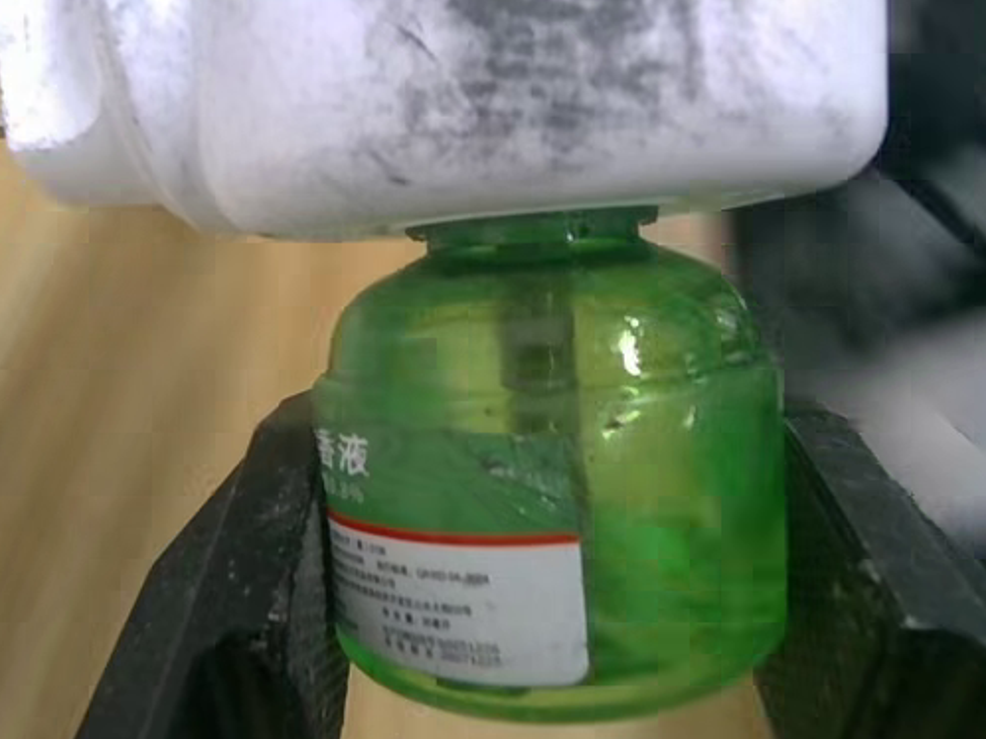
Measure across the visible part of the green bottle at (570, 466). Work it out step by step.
Physical size ≈ 4.1 cm
Edge pixels: (322, 488), (784, 449)
Size in pixels = sqrt((784 - 322)^2 + (488 - 449)^2) = 464 px
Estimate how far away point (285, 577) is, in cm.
6.0
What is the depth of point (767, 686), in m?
0.07
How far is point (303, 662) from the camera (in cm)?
6.2
